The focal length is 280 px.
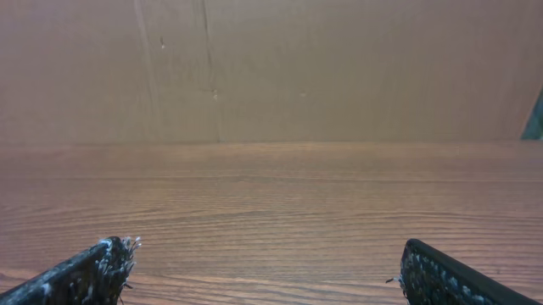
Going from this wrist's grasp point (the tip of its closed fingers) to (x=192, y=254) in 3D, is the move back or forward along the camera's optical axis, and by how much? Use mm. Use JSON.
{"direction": "forward", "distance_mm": 247}

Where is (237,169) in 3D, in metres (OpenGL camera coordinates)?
(-0.060, -0.035, -0.533)

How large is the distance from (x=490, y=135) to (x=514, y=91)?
0.10 m

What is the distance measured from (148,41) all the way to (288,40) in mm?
293

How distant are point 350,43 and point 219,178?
0.37 meters

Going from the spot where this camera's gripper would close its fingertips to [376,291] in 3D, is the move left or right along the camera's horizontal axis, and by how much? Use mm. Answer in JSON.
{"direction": "right", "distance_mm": 111}

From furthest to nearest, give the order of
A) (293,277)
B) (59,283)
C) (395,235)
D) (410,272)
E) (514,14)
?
(514,14) → (395,235) → (293,277) → (410,272) → (59,283)

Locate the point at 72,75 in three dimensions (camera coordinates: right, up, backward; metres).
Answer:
(-0.445, 0.171, -0.618)

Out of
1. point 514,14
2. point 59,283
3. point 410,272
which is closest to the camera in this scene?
point 59,283

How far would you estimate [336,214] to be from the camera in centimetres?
39.7

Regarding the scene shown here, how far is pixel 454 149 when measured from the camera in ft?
1.84

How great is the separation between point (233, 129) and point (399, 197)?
1.234ft

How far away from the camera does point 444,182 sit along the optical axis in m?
0.46

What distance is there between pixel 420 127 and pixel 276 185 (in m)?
0.36

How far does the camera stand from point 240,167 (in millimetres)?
539

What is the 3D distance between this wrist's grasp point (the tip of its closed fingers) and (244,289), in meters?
0.23

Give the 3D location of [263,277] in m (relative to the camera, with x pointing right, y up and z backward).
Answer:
(-0.006, -0.141, -0.306)

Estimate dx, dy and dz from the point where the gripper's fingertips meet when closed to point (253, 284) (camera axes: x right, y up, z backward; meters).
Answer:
(-0.017, -0.111, -0.204)

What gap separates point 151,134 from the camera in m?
0.66

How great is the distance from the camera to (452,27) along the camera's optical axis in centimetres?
52.0

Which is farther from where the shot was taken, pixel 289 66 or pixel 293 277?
pixel 289 66

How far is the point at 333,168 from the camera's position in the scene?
518mm

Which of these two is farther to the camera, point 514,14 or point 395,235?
point 514,14

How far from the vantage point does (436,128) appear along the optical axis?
601 mm

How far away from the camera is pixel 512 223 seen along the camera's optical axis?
0.36 meters

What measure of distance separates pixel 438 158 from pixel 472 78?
184 mm
